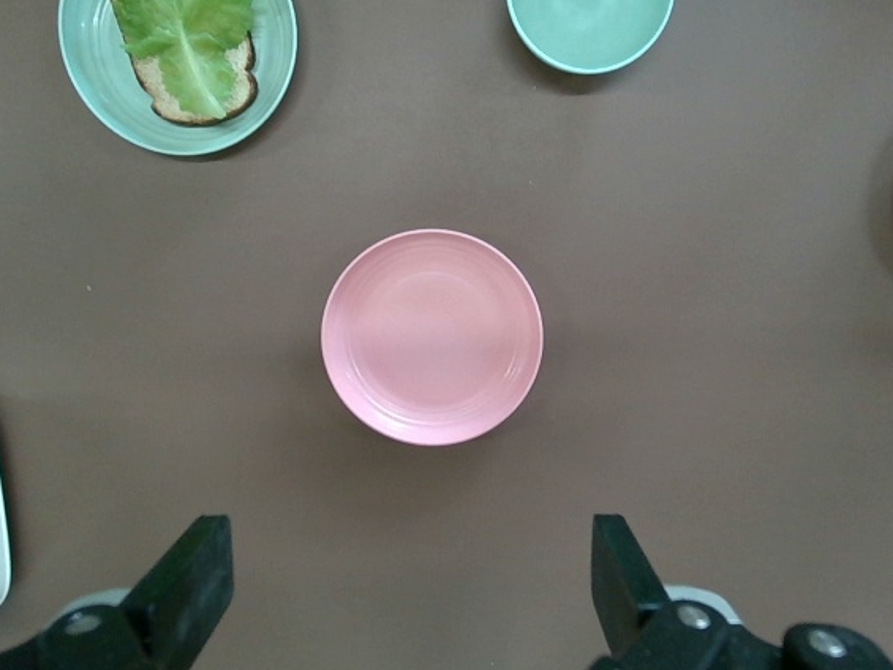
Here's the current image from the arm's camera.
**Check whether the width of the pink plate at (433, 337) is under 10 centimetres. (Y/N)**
N.

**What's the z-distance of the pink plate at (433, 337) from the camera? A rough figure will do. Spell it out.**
Fifty-seven centimetres.

